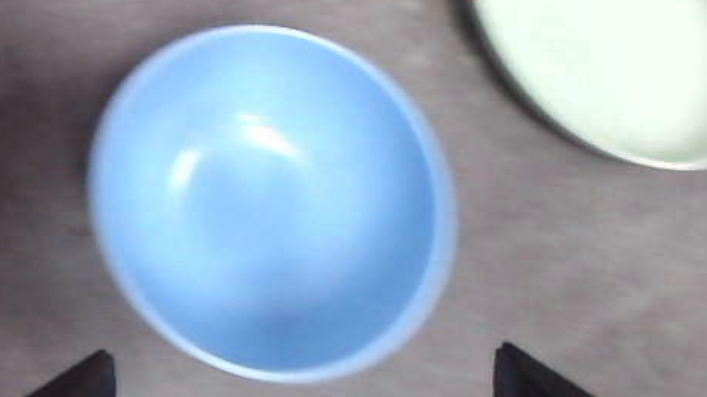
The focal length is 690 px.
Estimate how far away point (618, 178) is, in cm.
37.4
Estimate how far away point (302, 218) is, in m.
0.305
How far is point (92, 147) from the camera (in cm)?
30.1
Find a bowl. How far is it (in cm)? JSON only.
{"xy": [270, 200], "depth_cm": 30.4}
